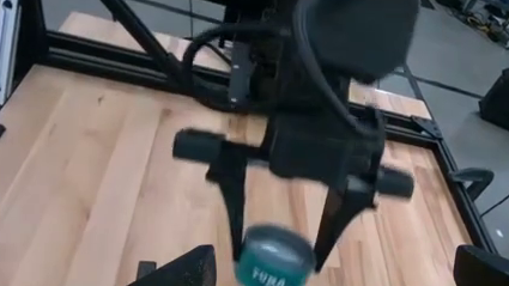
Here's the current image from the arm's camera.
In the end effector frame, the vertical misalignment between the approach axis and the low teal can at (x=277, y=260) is 10 cm down.
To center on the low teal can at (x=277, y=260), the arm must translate left.
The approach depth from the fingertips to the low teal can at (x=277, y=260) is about 17 cm.
